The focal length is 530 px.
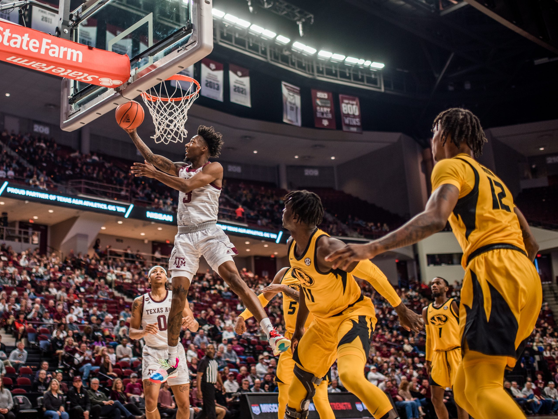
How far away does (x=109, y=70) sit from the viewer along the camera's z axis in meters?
6.23

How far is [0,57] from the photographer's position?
602 cm

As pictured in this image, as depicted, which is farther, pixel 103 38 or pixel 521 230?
pixel 103 38

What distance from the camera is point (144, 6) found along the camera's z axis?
652 centimetres

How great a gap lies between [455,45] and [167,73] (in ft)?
91.8

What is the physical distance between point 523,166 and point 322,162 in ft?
47.7

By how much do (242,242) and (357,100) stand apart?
1164 centimetres

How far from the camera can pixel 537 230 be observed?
106ft

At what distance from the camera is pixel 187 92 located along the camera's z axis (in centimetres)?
799

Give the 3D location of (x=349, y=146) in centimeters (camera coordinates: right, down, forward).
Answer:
(491, -437, 3722)

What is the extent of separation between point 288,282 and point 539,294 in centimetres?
392

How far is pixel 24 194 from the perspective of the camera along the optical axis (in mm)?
22424

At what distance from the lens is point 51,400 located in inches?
382

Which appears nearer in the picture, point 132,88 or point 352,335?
point 352,335

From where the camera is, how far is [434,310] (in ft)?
25.6

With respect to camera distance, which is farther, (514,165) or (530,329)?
(514,165)

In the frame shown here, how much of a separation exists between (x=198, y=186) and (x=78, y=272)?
15.8m

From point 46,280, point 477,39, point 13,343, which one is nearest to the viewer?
point 13,343

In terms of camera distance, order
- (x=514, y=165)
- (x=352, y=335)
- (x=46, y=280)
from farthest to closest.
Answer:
(x=514, y=165)
(x=46, y=280)
(x=352, y=335)

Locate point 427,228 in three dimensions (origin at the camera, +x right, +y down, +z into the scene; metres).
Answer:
(0.77, 0.10, 2.78)

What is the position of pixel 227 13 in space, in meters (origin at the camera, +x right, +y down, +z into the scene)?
(-2.73, -10.35, 28.25)

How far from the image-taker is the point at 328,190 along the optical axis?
39437 millimetres

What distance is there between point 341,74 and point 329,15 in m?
3.98
